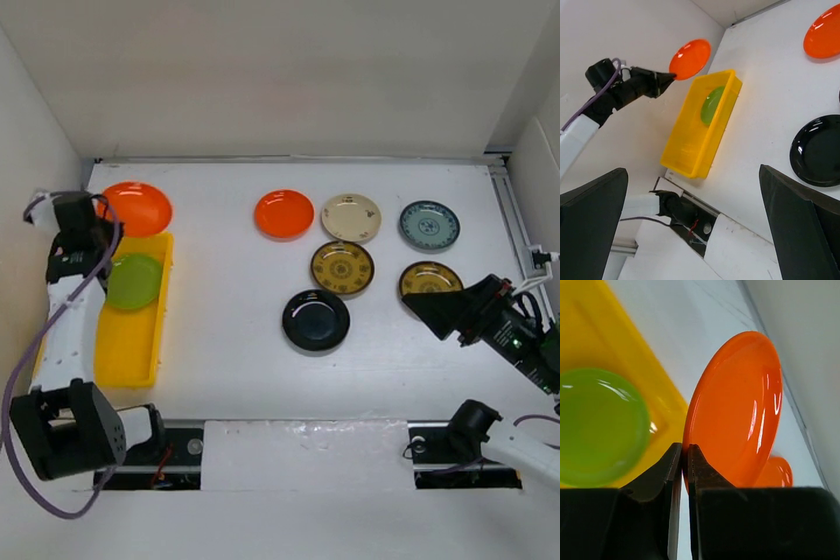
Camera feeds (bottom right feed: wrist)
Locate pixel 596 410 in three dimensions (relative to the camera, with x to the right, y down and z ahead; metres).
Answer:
(-0.134, -0.012, 0.291)

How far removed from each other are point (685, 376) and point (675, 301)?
0.122 metres

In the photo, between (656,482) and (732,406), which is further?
(732,406)

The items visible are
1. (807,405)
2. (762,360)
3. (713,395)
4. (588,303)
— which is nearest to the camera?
(713,395)

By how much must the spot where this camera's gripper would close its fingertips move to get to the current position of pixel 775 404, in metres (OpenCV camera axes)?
(0.075, -0.032, 0.052)

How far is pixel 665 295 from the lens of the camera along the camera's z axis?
1.185ft

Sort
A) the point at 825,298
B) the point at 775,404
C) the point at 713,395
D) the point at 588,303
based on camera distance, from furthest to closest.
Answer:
the point at 825,298
the point at 588,303
the point at 775,404
the point at 713,395

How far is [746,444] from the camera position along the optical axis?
0.190m

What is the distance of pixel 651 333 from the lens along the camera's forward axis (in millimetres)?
347

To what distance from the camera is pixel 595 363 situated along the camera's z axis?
298 millimetres

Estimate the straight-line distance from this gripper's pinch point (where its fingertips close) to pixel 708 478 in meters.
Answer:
0.064

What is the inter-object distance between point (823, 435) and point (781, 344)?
270 millimetres

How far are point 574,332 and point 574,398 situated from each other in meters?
0.084

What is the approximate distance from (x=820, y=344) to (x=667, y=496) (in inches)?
19.30

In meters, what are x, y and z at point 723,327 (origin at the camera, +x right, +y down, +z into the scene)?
(0.045, -0.176, 0.438)

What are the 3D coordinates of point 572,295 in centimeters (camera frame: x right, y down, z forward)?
(-14.5, -14.1, 25.4)

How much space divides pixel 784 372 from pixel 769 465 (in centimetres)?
22.3

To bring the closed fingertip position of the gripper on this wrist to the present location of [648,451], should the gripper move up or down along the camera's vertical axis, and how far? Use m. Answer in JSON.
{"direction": "down", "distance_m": 0.029}

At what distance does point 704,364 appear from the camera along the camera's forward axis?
41.2cm

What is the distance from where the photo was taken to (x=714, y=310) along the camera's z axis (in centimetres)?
42.4

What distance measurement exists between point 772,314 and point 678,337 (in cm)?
22.8

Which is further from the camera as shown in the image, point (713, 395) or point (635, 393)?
point (635, 393)

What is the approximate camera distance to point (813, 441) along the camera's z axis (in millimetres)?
640

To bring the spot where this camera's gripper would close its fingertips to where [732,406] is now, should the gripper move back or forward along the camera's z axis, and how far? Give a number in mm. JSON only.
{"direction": "forward", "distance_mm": 19}

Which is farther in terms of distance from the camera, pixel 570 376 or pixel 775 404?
pixel 570 376

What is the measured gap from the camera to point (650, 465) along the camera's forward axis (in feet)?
1.079

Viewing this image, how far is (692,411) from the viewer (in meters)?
0.131
